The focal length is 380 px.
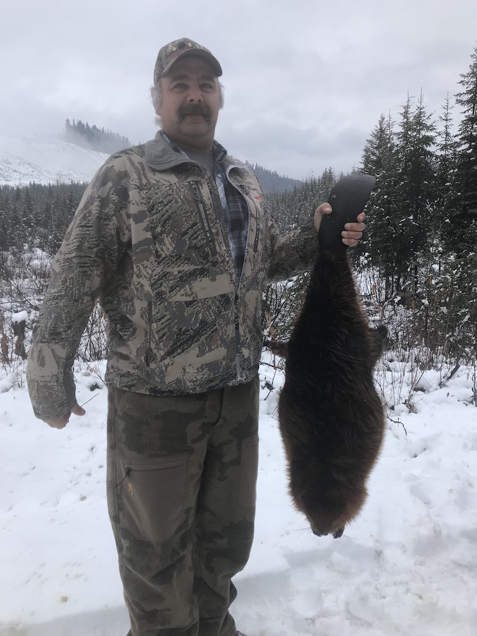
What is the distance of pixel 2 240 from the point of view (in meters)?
29.2

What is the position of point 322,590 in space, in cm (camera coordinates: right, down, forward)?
(47, 153, 212)

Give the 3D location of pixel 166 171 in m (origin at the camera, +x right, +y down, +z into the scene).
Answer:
(-0.26, -0.53, 1.37)

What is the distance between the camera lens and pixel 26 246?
102ft

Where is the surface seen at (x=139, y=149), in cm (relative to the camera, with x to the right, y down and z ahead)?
(-37, -63, 141)

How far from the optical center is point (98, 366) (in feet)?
16.6

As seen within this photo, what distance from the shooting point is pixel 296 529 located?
8.21ft

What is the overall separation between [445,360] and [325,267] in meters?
5.14

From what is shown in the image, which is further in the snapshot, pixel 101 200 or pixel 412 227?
pixel 412 227

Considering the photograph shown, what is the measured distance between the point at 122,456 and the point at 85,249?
785 millimetres

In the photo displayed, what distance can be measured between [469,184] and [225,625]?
23.3 metres

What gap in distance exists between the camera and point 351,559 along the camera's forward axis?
7.47ft

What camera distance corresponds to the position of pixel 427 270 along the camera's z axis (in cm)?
1059

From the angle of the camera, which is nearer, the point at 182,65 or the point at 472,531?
the point at 182,65

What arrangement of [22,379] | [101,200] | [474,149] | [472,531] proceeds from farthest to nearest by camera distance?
1. [474,149]
2. [22,379]
3. [472,531]
4. [101,200]

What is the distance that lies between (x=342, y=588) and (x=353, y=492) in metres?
1.10

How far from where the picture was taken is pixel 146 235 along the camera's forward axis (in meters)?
1.30

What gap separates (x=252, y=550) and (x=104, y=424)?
2.06 m

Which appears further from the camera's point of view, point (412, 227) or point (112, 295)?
point (412, 227)

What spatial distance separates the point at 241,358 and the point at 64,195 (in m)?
79.6

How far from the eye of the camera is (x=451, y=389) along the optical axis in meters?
4.48

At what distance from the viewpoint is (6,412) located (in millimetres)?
3801

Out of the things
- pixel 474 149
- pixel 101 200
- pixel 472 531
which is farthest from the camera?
pixel 474 149
